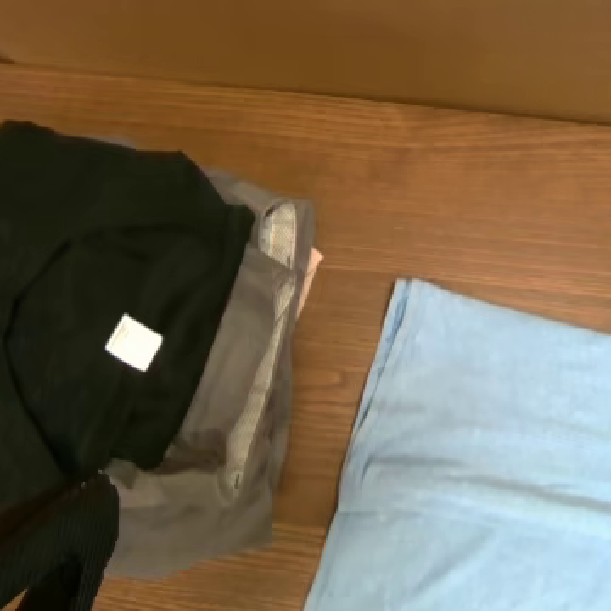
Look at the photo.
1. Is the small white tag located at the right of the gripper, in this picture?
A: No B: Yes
A
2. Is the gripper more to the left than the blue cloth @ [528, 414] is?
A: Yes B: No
A
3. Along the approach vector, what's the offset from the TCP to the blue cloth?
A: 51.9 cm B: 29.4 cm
B
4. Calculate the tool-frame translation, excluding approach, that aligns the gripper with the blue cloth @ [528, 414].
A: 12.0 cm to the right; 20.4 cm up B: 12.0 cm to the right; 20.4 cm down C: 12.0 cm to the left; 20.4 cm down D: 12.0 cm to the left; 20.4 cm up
B
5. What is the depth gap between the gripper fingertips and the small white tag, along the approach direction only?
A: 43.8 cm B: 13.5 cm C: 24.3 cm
C
